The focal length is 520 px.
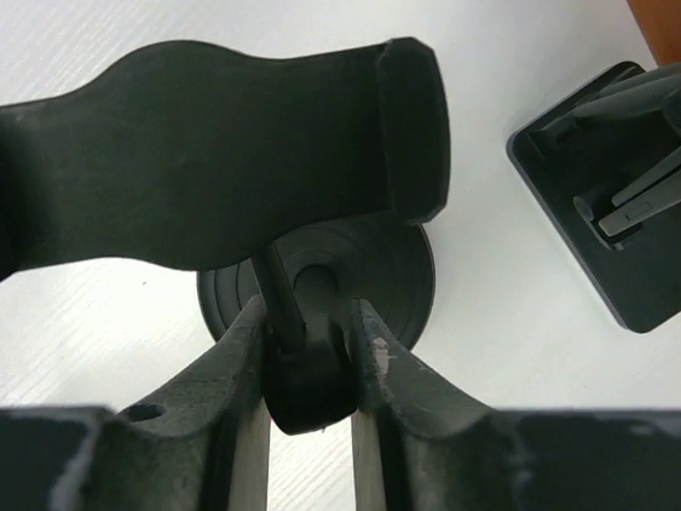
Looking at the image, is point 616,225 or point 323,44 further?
point 323,44

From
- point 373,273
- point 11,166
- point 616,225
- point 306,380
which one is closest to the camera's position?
point 11,166

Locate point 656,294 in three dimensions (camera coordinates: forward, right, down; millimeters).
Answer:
(254, 150, 19)

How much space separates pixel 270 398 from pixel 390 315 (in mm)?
139

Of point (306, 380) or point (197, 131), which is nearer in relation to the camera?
point (197, 131)

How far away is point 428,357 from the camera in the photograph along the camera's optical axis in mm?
261

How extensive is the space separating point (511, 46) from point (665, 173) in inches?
4.66

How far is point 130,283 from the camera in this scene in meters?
0.254

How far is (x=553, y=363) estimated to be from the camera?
0.862 ft

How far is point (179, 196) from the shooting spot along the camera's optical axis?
0.278ft

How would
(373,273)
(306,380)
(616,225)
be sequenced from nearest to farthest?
(306,380) → (616,225) → (373,273)

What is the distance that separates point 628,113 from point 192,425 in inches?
7.57

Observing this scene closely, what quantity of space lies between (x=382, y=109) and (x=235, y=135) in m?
0.024

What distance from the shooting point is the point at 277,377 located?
0.112m

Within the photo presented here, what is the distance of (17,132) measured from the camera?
80 millimetres

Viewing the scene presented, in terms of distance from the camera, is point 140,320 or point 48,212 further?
point 140,320

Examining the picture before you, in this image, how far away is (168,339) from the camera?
0.846 ft

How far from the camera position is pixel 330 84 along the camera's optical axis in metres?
0.083

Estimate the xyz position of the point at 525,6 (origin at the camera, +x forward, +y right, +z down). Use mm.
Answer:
(245, 86, -116)

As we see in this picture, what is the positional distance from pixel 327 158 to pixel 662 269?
8.98 inches

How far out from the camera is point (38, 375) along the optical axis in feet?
0.849

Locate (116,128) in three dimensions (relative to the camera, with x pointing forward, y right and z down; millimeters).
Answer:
(81, -36, -20)
